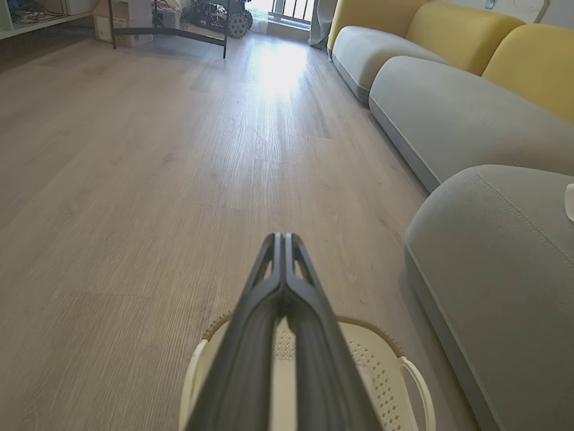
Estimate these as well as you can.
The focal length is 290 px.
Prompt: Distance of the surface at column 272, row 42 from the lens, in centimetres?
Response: 296.7 centimetres or so.

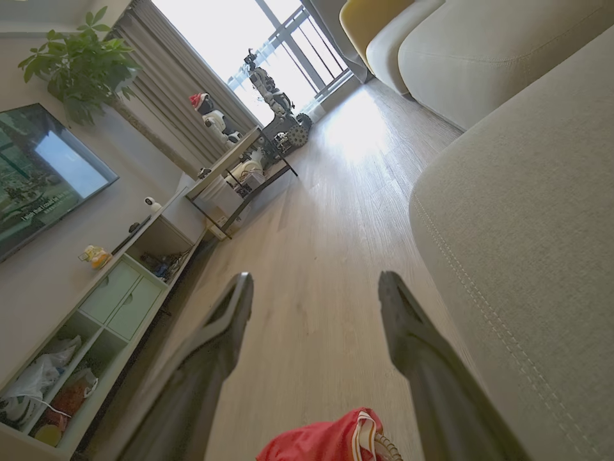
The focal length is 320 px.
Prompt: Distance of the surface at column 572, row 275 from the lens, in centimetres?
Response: 20.5 centimetres or so.

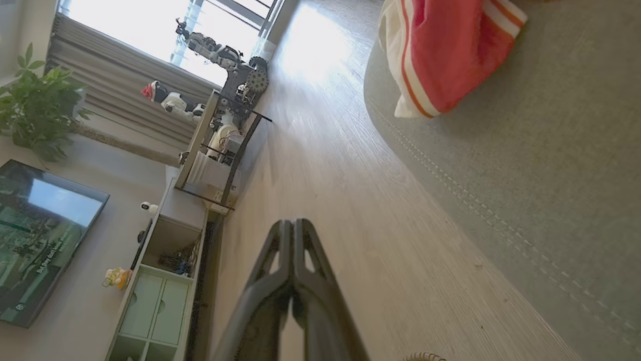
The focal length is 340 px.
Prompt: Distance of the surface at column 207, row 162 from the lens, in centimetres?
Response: 247.8 centimetres or so.

